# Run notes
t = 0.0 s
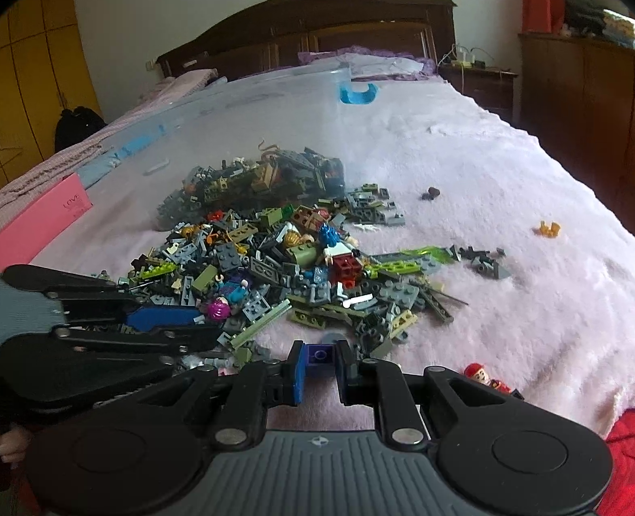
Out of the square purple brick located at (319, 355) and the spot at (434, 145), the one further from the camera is the spot at (434, 145).
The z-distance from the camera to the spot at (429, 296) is 18.3 centimetres.
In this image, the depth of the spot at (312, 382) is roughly 15.7 centimetres.
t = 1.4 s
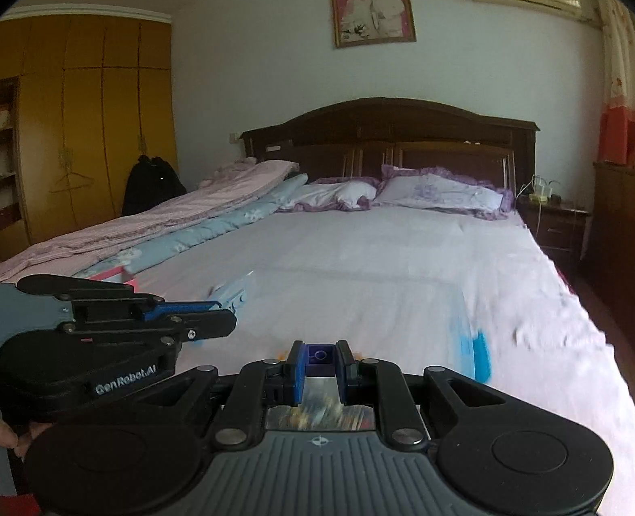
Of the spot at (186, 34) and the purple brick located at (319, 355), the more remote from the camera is the spot at (186, 34).
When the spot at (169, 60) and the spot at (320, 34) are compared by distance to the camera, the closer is the spot at (320, 34).
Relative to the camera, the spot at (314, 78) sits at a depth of 188.5 centimetres.
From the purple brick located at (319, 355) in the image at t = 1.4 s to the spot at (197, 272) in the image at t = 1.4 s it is 78.8 centimetres.
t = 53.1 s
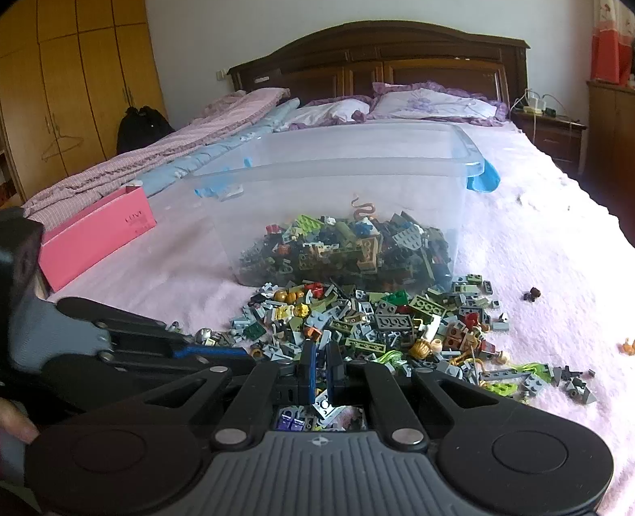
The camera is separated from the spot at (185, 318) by 30.2 centimetres.
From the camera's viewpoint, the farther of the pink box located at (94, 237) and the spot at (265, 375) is the pink box located at (94, 237).
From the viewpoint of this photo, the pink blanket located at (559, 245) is 30.0 centimetres away.
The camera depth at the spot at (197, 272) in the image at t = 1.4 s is 83.1 centimetres.
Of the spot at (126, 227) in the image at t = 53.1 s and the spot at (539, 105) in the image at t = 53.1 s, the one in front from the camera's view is the spot at (126, 227) in the image at t = 53.1 s.
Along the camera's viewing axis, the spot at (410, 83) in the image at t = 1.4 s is 163.5 centimetres out.
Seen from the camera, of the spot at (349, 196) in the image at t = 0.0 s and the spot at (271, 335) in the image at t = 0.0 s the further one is the spot at (349, 196) in the image at t = 0.0 s.
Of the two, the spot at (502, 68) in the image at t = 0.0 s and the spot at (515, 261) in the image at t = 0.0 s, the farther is the spot at (502, 68) in the image at t = 0.0 s.
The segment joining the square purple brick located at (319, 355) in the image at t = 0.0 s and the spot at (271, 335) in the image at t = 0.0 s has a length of 7.1 centimetres.
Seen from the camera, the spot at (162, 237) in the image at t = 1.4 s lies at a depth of 105.1 centimetres.
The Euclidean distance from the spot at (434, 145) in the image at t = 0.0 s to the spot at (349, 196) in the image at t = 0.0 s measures 22.9 centimetres.
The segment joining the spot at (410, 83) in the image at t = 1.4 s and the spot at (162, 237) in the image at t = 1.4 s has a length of 168.2 centimetres.
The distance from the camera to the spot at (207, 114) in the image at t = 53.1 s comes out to 185.4 centimetres.
